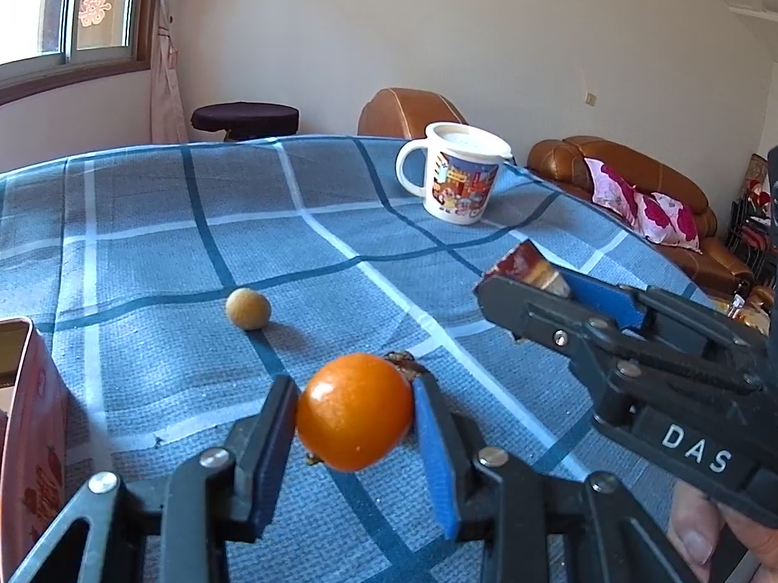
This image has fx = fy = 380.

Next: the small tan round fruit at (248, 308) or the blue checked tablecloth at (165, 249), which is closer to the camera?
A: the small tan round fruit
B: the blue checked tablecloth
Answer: A
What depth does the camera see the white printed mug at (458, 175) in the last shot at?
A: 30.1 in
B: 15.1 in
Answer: B
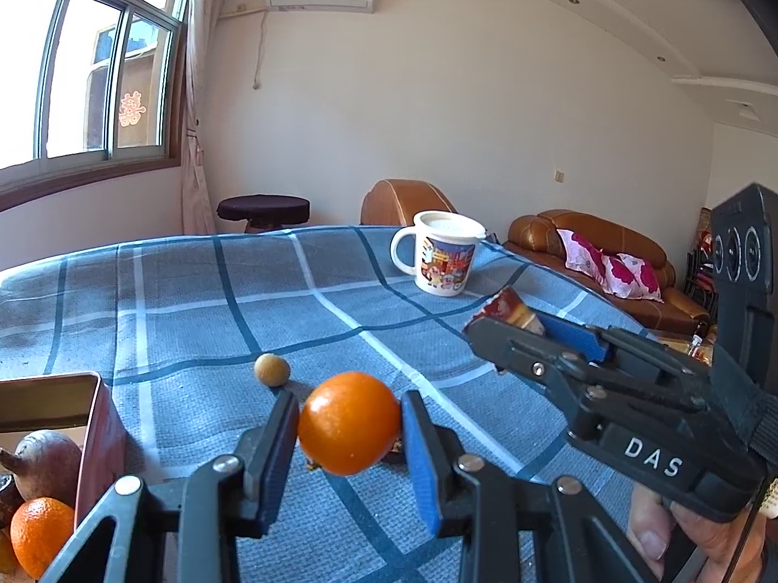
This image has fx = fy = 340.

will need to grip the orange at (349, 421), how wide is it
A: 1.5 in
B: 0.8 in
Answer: A
